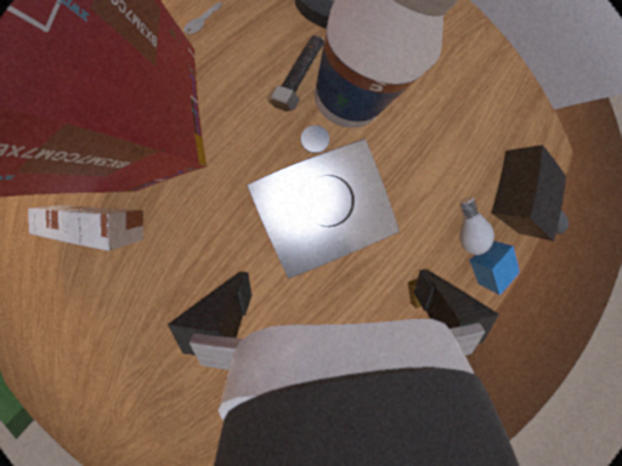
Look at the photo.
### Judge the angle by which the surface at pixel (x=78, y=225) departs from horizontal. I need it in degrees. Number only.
0

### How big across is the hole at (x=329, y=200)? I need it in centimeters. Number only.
3.2

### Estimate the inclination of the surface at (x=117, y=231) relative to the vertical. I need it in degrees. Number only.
0

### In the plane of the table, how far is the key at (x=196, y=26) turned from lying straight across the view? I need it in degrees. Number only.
60

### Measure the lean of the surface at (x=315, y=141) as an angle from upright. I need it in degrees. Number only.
90

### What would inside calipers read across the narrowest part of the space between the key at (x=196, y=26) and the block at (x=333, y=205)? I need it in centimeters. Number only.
15.4

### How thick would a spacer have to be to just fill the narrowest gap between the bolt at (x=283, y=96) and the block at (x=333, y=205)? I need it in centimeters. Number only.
3.8

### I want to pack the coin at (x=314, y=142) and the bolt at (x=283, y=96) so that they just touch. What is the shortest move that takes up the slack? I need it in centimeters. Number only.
1.6

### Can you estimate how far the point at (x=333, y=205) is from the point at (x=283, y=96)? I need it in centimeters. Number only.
7.9

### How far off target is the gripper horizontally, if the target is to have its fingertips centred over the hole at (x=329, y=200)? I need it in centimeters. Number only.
4.2

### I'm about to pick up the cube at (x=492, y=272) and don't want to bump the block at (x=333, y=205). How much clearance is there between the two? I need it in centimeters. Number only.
9.1

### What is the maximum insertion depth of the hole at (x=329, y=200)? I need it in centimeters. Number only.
0.9

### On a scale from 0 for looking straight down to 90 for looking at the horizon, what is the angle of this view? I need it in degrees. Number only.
9

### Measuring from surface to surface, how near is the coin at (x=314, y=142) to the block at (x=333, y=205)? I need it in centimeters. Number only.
0.5

